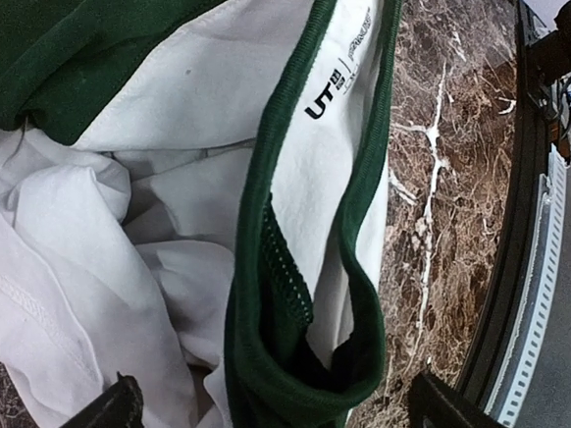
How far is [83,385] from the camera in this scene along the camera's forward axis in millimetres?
94

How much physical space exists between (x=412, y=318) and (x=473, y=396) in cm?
11.1

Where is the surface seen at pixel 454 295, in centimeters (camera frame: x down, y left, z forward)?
(6.5, -13.7, 24.4)

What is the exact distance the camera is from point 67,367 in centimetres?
9.3

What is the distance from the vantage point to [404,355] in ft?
0.72

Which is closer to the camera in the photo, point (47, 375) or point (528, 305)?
point (47, 375)

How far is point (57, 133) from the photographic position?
0.391 ft

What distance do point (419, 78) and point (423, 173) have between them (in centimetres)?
9.5

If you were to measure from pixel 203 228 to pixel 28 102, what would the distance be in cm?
10.1

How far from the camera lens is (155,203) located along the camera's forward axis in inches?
6.28

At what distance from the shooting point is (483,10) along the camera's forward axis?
363mm

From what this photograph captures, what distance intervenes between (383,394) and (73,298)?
206 millimetres

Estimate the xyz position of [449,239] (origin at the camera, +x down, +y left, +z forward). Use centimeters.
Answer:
(2.0, -13.4, 25.1)

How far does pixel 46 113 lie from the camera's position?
0.11m

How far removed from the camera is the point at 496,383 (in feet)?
0.81

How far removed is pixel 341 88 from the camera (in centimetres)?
11.5

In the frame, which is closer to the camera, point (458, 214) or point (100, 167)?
point (100, 167)

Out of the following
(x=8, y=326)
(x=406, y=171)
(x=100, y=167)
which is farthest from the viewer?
(x=406, y=171)

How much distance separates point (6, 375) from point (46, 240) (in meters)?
0.13

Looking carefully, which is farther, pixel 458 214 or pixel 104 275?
pixel 458 214

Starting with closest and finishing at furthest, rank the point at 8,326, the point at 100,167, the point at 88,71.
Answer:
the point at 8,326, the point at 88,71, the point at 100,167

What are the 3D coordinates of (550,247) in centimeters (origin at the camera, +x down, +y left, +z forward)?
(3.8, -30.7, 30.5)

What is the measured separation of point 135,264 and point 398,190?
0.19 m
